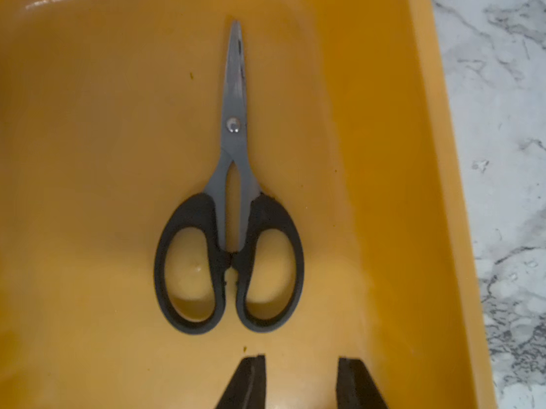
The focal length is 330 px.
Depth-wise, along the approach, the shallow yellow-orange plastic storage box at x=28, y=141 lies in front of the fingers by 6cm.
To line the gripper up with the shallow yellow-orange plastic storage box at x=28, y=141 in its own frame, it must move 4cm up.
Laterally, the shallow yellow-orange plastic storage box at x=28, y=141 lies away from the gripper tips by 11cm left.
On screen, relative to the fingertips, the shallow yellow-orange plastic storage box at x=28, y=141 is higher.
